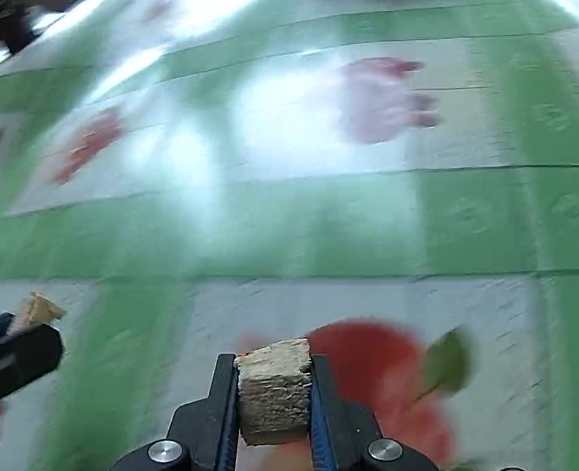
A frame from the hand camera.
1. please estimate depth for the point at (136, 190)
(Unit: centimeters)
24.9 centimeters.
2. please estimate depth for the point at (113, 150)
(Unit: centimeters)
Approximately 29.0 centimeters.
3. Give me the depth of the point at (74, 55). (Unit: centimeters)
The camera is 40.3 centimeters from the point at (74, 55).
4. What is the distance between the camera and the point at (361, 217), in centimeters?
It's about 18.9 centimeters away.
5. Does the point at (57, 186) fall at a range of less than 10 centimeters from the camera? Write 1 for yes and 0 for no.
0
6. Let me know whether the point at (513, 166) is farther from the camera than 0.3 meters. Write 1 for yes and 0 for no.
0
